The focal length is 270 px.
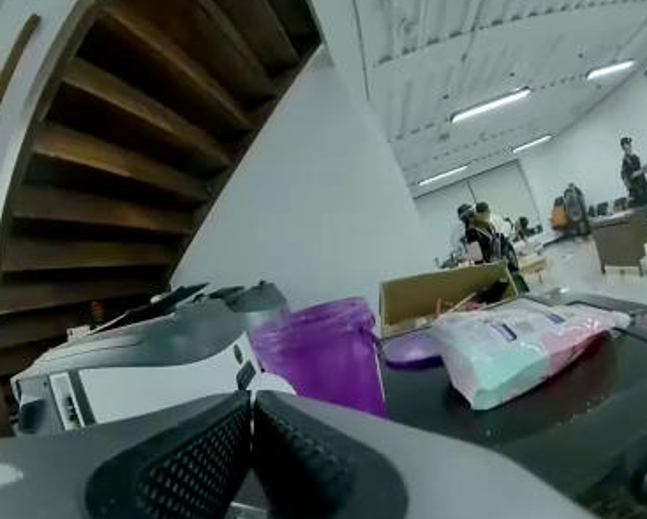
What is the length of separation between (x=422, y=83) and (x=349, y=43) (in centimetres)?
143.0

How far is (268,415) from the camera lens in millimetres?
86

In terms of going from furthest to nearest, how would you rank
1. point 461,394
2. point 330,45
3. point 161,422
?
point 330,45, point 461,394, point 161,422

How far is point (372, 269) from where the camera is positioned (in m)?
1.679

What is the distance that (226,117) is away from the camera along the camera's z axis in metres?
1.375

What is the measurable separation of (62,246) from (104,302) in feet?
1.831

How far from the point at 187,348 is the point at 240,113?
1.474 meters

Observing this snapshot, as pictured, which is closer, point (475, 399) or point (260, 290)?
point (475, 399)

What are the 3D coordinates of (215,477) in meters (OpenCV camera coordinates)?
(-0.031, 0.071, 0.067)

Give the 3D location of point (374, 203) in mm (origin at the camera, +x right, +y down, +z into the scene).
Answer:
(322, -343, 1668)

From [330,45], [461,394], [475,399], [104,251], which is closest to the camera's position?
[475,399]

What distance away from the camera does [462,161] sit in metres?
4.371

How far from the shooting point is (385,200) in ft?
5.474

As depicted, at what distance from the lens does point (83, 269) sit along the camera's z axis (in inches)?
42.29

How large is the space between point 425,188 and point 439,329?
466.0 cm

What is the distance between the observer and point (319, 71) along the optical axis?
1.623 m

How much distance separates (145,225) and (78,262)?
0.432 meters

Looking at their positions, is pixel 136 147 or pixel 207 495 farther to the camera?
pixel 136 147

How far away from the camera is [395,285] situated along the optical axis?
110.8 centimetres

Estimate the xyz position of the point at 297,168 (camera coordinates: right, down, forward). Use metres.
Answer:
(-0.156, -0.585, 1.661)

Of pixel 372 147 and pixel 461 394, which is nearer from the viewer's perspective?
pixel 461 394

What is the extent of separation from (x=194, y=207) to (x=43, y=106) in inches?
47.78

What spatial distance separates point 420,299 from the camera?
1.103m
